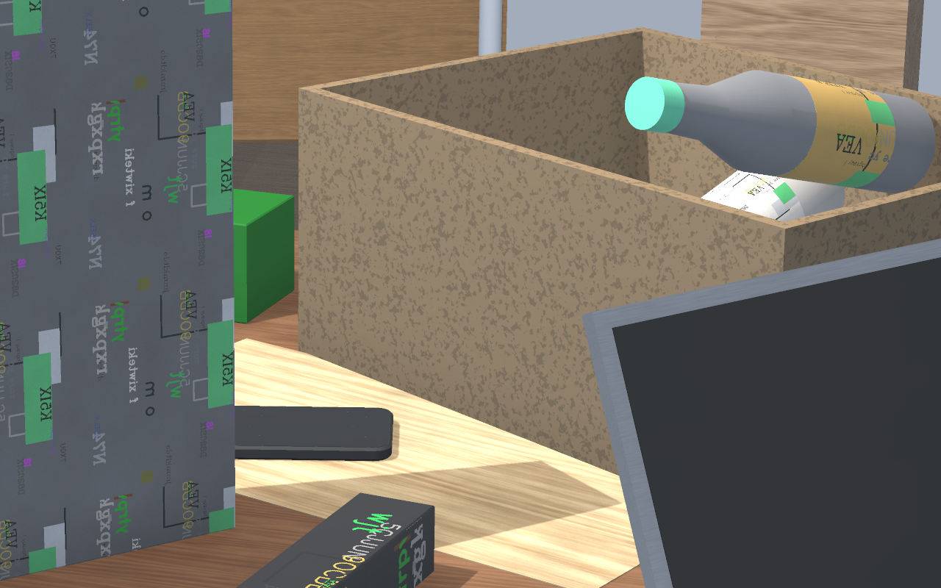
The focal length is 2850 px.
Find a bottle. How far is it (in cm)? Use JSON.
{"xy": [794, 128], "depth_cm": 164.6}
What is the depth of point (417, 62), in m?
3.466
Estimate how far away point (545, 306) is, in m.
1.618
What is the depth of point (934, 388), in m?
1.378
